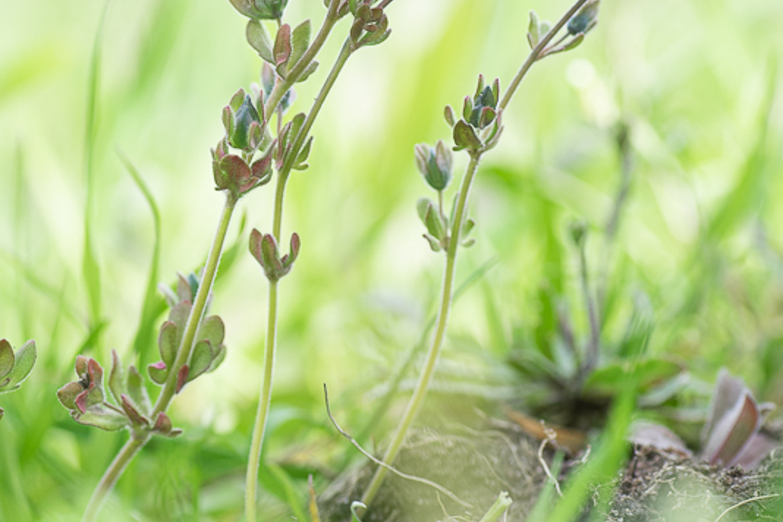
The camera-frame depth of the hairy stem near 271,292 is 14.3 centimeters.
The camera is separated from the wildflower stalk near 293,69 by 14.7 centimeters.
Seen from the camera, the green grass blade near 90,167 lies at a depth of 18.0 centimeters.
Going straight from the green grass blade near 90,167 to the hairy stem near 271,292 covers 4.6 centimeters.
